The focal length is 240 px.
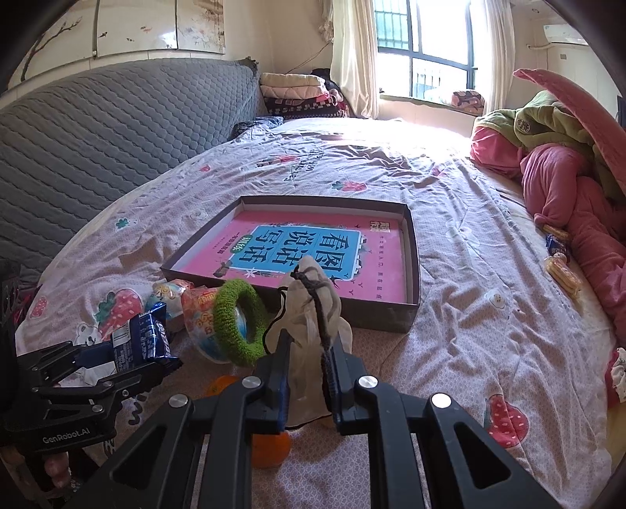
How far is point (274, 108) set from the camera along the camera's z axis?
1607 millimetres

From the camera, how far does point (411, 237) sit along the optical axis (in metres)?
0.30

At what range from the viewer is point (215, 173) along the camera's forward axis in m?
0.60

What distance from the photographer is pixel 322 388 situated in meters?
0.09

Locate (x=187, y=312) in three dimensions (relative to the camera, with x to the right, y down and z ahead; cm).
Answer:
(-11.0, 3.4, 19.3)

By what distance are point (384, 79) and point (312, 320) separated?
357.9 centimetres

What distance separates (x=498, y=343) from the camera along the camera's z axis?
18.9cm

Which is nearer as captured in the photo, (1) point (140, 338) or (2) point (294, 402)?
(2) point (294, 402)

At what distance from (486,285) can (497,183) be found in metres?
0.55

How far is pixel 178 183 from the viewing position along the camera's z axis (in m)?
0.60

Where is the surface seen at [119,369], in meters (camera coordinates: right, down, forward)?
(-0.145, 0.072, 0.128)

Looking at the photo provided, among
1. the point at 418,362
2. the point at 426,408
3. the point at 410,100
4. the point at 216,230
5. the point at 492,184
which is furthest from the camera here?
the point at 410,100

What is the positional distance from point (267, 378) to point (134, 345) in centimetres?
13.4

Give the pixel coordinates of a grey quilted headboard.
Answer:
[117, 129]

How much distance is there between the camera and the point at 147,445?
4.4cm

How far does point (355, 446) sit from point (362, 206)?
0.34m

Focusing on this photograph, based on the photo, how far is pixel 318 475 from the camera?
0.13m

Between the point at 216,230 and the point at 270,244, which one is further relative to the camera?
the point at 216,230
